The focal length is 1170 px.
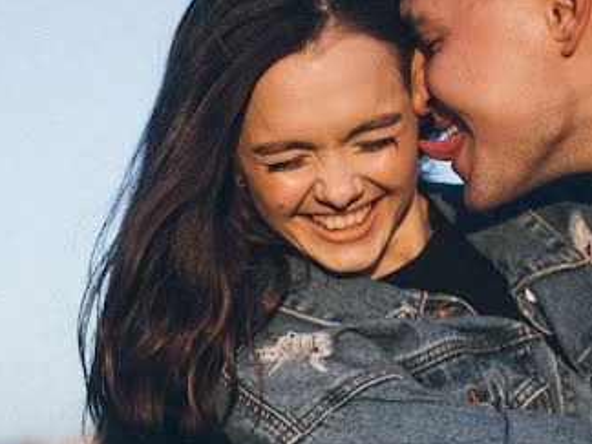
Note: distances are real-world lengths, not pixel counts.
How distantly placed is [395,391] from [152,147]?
0.84m

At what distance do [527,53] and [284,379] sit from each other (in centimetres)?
76

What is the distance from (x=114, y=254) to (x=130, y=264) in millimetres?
64

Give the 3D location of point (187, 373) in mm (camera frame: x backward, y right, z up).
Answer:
(-1995, -187, -260)

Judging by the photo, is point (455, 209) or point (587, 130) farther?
point (455, 209)

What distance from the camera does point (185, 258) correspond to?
218cm

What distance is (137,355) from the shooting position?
2.06 m

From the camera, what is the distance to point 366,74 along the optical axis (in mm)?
2347

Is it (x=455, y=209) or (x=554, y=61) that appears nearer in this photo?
(x=554, y=61)

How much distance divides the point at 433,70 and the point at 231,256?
52cm

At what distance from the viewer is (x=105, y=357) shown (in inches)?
84.7

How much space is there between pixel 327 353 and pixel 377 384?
0.13 metres

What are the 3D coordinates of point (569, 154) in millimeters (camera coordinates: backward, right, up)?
(-2179, 484, 118)

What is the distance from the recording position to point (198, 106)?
7.50 feet

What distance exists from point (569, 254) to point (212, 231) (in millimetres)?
667

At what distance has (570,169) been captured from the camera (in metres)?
2.20

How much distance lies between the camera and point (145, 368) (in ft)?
6.70

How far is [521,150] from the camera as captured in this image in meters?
2.17

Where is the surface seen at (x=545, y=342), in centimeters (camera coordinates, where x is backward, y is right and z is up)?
(-209, 43, -21)

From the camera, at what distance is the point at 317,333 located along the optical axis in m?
1.91
